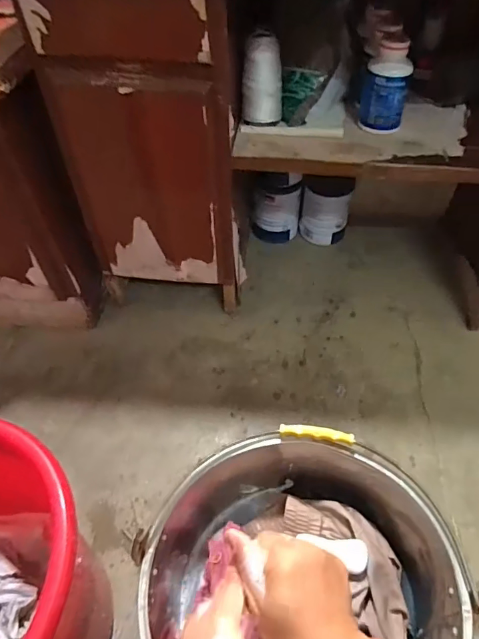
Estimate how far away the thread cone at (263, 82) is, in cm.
75.9
